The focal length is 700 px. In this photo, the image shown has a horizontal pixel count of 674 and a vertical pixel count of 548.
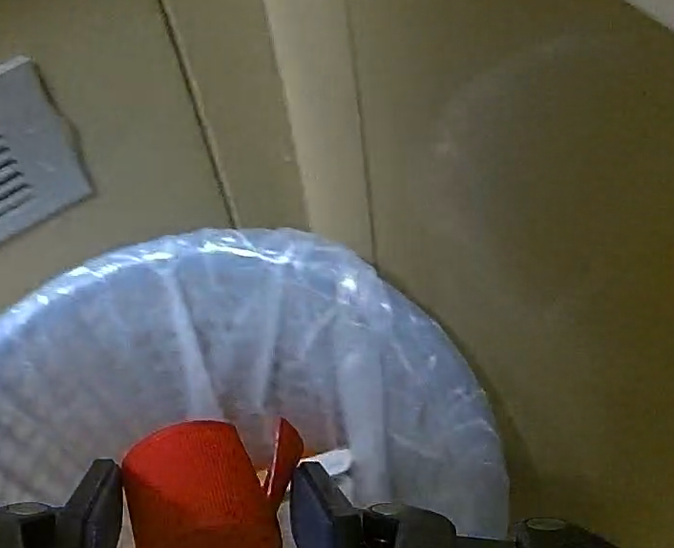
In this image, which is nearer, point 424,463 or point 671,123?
point 671,123

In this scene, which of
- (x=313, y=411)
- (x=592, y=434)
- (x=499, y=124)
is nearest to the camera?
(x=499, y=124)

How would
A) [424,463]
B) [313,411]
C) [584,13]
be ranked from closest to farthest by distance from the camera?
[584,13]
[424,463]
[313,411]

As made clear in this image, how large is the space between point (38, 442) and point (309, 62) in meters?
0.223

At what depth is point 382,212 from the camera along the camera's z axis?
315 mm

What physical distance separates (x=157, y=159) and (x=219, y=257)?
5.8 centimetres

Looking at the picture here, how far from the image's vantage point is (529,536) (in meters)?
0.088

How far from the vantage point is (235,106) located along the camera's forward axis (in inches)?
13.26

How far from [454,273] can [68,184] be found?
176 mm

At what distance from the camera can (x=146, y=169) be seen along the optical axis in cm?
33.1

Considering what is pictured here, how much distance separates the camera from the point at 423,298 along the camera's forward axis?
0.316 m

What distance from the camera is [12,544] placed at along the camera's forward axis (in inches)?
3.09

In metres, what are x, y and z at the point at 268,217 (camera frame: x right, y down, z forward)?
(-0.038, -0.032, 0.400)

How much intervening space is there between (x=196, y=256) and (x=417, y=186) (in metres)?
0.110

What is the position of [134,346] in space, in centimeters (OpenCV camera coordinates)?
(-9.9, 3.5, 34.2)

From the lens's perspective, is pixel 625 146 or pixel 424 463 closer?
pixel 625 146

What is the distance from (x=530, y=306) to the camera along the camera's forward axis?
0.232 meters

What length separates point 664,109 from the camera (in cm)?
13.7

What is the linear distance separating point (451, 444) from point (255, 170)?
180 millimetres

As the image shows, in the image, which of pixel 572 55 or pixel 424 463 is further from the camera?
pixel 424 463

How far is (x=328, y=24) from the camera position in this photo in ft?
0.866

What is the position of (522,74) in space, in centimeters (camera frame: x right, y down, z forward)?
(4.9, -5.1, 17.7)

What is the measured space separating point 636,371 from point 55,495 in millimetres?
287
